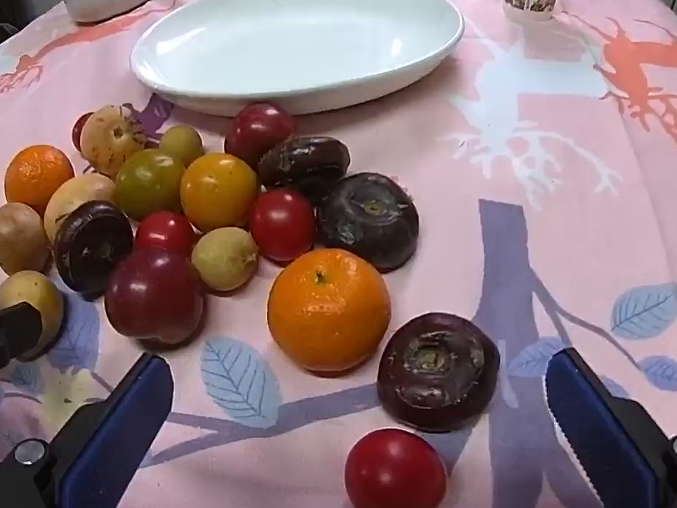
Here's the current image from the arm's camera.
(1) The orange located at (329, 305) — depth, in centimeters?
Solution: 14.7
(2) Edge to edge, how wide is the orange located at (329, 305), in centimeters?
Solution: 4.3
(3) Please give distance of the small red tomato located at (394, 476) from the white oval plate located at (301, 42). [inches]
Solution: 12.8
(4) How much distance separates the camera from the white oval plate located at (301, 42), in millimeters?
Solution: 342
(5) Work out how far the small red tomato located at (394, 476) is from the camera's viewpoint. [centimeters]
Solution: 11.2
